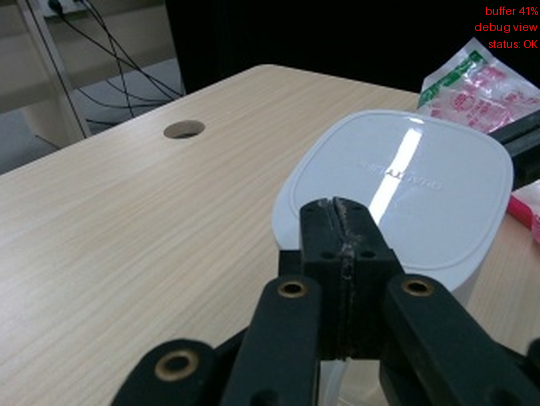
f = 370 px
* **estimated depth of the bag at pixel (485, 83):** 34.6 centimeters
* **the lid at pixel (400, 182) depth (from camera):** 13.1 centimeters
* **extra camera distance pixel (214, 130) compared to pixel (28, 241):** 13.8 centimeters
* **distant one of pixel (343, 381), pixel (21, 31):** Pixel (21, 31)
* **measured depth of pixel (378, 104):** 48.5 centimeters
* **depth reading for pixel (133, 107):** 215.1 centimeters
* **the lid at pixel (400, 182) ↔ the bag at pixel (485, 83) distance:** 29.4 centimeters
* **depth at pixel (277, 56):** 115.6 centimeters
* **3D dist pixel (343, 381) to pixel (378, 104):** 38.5 centimeters
